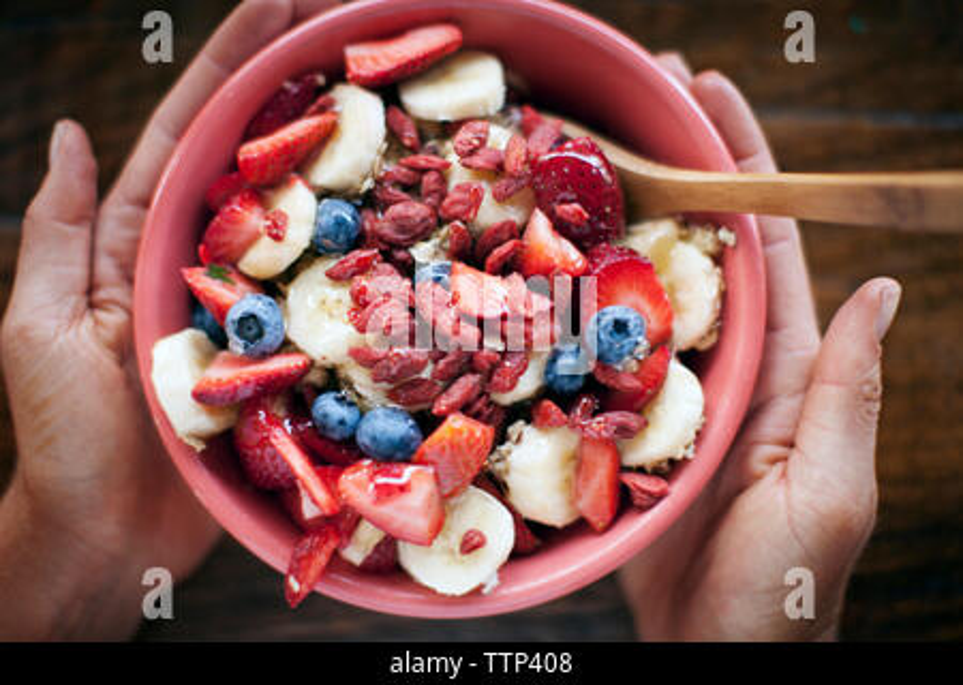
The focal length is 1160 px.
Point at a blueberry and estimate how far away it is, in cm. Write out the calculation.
Position in the image: (388, 435)
Opposite edges: (358, 429), (422, 437)
Size in pixels = √((422 − 358)² + (437 − 429)²) = 64 px
Real size ≈ 1.5 cm
Depth = focal length × real size / size in pixels = 1160 × 1.5 / 64 = 27.2 cm
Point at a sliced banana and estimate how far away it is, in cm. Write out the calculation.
Position in the image: (683, 277)
Opposite edges: (662, 219), (711, 345)
Size in pixels = √((711 − 662)² + (345 − 219)²) = 135 px
Real size ≈ 3.6 cm
Depth = focal length × real size / size in pixels = 1160 × 3.6 / 135 = 30.9 cm
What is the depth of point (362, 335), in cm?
28.9
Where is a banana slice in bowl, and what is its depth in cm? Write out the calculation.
Position in the image: (456, 551)
Opposite edges: (420, 583), (506, 508)
Size in pixels = √((506 − 420)² + (583 − 508)²) = 114 px
Real size ≈ 2.8 cm
Depth = focal length × real size / size in pixels = 1160 × 2.8 / 114 = 28.5 cm
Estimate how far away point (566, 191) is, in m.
0.293
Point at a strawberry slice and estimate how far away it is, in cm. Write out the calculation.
Position in the image: (249, 377)
Opposite edges: (191, 392), (309, 364)
Size in pixels = √((309 − 191)² + (392 − 364)²) = 121 px
Real size ≈ 2.9 cm
Depth = focal length × real size / size in pixels = 1160 × 2.9 / 121 = 27.8 cm
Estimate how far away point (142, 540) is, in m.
0.353
